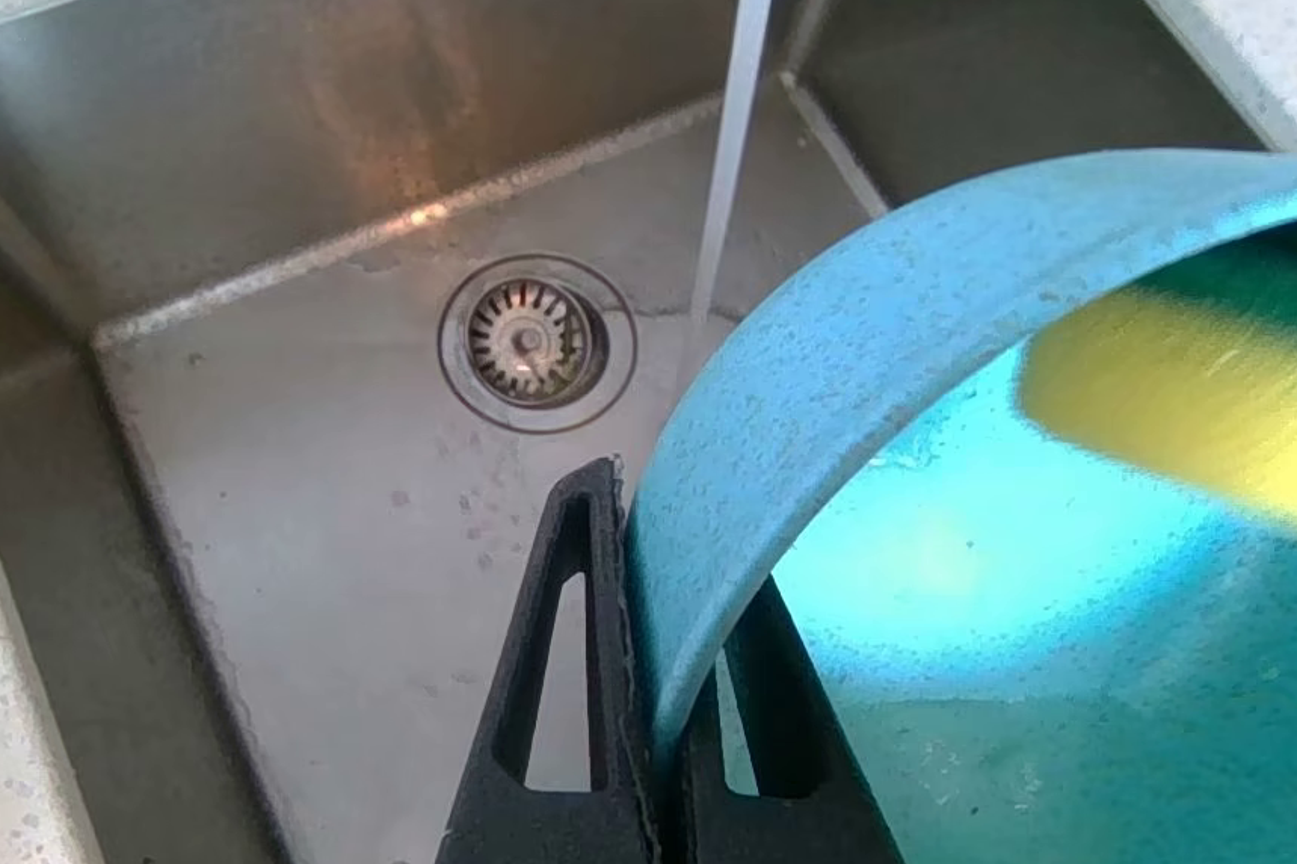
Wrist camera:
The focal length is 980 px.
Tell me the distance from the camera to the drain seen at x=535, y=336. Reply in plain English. Around 607 mm.
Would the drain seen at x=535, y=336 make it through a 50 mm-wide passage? no
